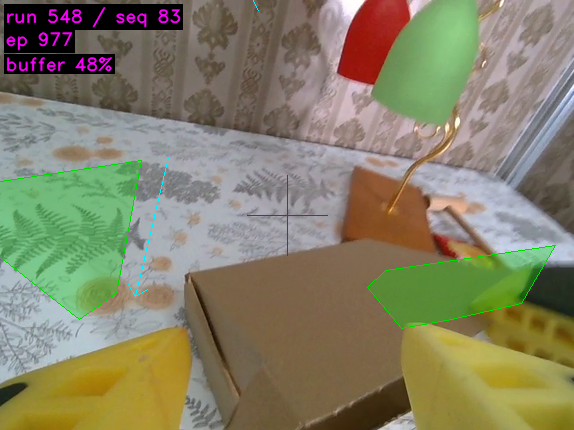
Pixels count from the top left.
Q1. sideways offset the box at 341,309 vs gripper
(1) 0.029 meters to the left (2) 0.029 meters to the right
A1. 2

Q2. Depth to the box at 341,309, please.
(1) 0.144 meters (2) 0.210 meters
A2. 2

